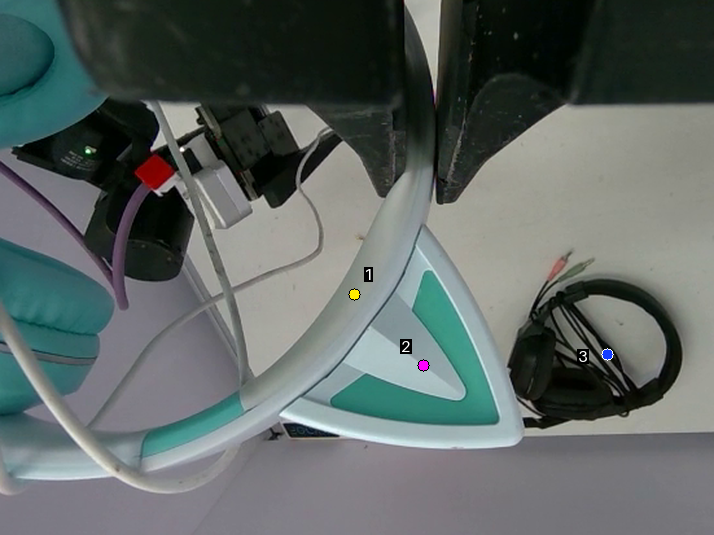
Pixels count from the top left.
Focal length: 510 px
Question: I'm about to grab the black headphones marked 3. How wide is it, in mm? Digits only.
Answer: 171

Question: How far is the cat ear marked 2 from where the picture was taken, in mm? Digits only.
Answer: 116

